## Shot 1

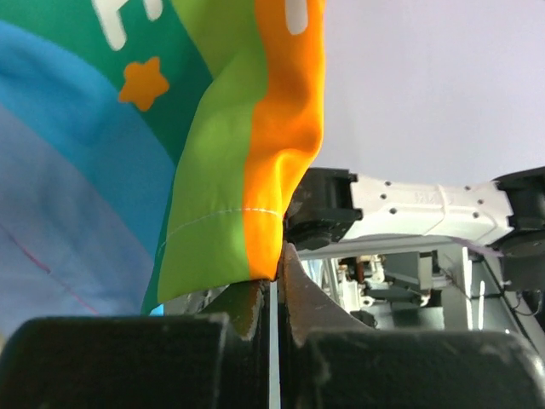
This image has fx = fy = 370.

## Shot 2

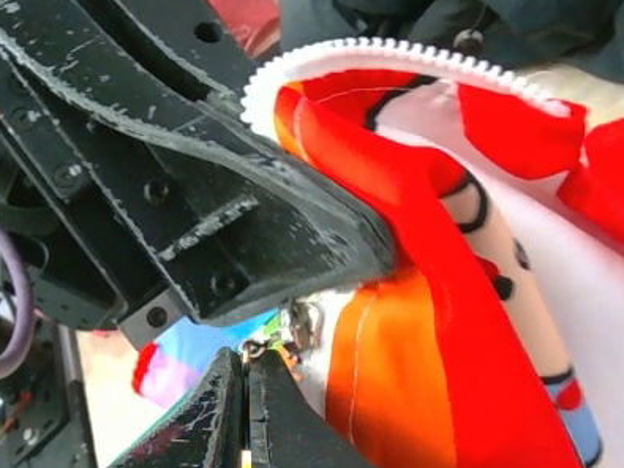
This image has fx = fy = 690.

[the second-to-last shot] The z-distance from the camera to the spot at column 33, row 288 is 19 cm.
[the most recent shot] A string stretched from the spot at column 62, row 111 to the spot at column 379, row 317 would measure 11 cm.
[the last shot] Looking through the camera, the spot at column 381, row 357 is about 12 cm away.
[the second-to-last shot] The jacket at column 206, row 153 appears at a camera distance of 12 cm.
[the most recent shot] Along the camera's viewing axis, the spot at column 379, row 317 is 12 cm out.
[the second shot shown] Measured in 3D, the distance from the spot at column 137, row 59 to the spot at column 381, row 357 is 10 cm.
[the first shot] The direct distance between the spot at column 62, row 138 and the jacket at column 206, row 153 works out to 11 cm.
